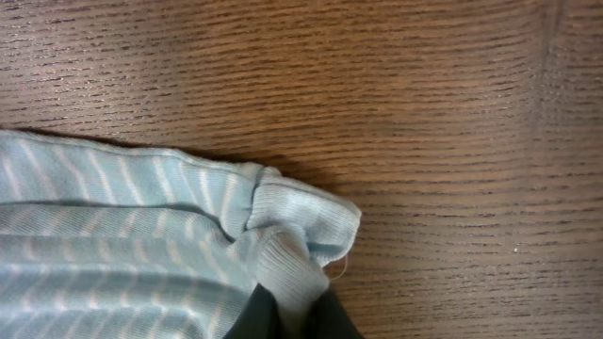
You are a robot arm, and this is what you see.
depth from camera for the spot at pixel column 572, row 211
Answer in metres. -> 0.10 metres
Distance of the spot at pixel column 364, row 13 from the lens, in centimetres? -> 8 centimetres
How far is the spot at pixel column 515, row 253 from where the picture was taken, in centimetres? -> 11 centimetres
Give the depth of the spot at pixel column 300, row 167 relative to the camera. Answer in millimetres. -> 98 millimetres
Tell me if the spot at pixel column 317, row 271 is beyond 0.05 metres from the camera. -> Yes
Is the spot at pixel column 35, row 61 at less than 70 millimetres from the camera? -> No
